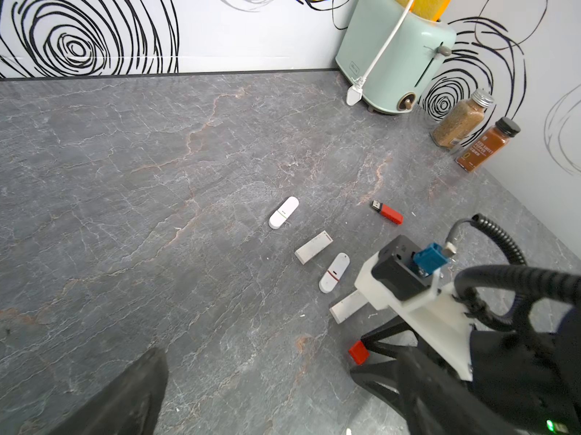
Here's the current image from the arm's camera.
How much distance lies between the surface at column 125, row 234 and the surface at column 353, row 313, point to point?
10.5 inches
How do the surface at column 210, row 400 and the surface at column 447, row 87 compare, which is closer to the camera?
the surface at column 210, row 400
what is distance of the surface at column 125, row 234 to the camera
9.8 inches
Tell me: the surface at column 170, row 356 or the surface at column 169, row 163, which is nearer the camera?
the surface at column 170, row 356
